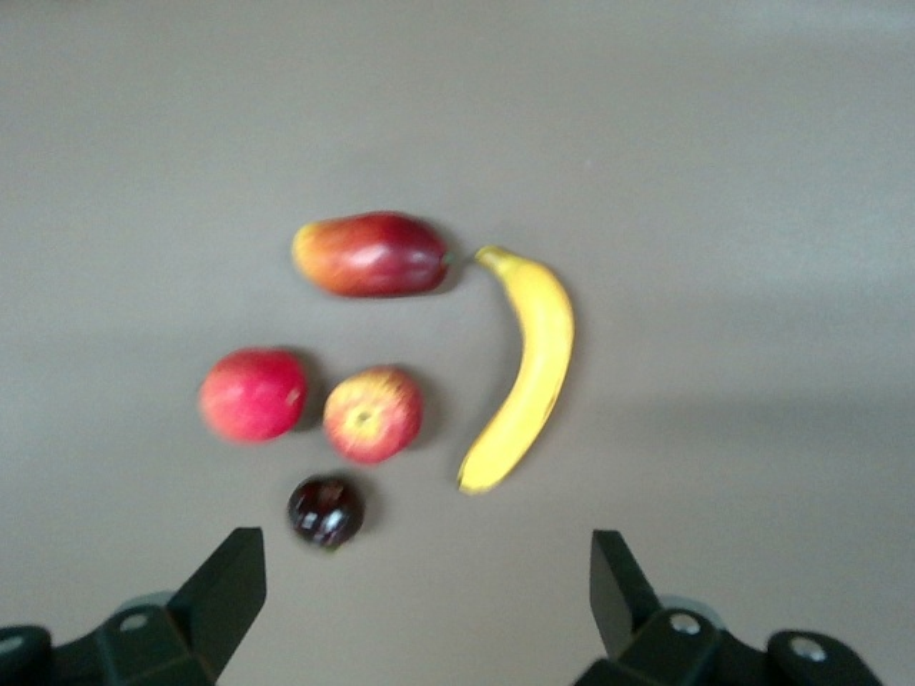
Operator: If the image were cropped to keep only x < width / 2, would the apple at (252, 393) be cut out?
Robot: no
Operator: Relative to the apple, is the camera's pointing error a leftward one?
Robot: no
